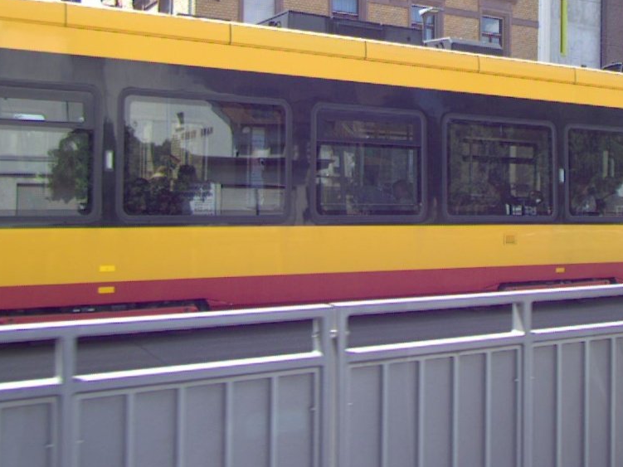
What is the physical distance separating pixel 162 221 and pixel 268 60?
80.2 inches

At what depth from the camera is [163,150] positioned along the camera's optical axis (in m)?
10.8

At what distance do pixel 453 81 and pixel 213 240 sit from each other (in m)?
3.61

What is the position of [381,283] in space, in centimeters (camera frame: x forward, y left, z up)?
(966, -84, -55)

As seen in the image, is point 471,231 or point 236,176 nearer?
point 471,231

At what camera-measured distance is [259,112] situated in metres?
11.5

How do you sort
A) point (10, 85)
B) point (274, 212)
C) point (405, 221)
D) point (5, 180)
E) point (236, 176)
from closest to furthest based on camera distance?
point (10, 85) < point (5, 180) < point (274, 212) < point (405, 221) < point (236, 176)

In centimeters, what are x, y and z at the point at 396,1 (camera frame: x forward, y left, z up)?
(2687, -290, 752)

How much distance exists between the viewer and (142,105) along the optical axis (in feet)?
34.9

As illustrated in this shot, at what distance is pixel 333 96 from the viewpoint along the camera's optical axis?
9264 millimetres

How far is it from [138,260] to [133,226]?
1.09ft

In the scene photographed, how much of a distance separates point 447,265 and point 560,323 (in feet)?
4.95

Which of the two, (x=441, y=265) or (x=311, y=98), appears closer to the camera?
(x=311, y=98)

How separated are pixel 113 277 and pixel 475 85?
496 centimetres

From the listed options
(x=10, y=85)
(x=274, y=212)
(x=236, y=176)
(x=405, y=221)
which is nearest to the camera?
(x=10, y=85)

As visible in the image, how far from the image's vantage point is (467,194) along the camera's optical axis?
10.8 meters

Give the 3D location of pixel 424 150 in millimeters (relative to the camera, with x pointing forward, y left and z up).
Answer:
(9812, -1384, 969)

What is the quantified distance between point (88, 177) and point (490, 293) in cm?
524

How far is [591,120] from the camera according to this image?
11046 millimetres

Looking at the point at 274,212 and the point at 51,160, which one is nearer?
the point at 274,212

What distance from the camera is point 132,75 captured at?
819 centimetres

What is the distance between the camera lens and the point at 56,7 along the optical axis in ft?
25.7

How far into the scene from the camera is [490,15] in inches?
1237
